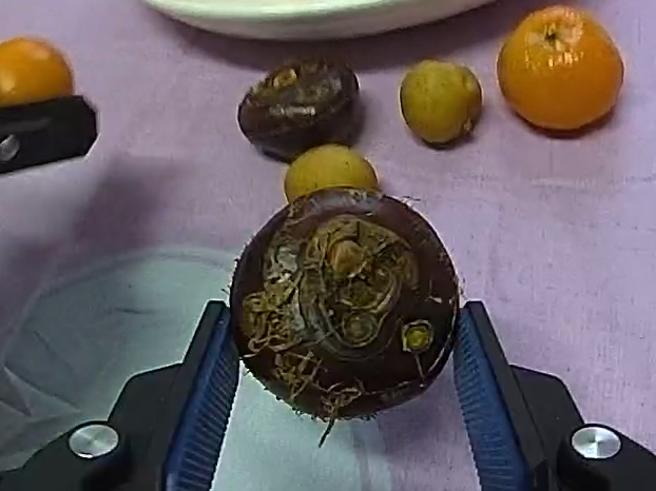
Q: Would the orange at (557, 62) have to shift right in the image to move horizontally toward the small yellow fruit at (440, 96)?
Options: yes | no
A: no
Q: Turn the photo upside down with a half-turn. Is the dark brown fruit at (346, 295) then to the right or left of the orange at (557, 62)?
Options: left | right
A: right
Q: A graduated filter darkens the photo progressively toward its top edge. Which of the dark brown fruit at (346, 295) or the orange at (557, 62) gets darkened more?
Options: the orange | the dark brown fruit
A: the orange
